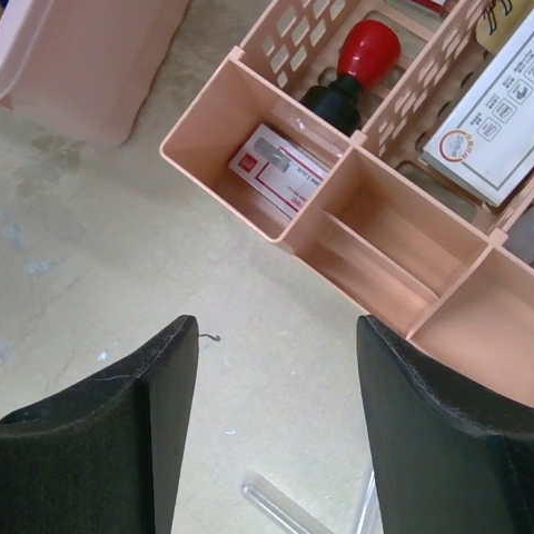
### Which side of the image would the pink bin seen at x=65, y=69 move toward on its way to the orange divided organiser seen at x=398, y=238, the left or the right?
Right

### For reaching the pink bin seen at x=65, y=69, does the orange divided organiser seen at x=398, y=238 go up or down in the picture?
Up

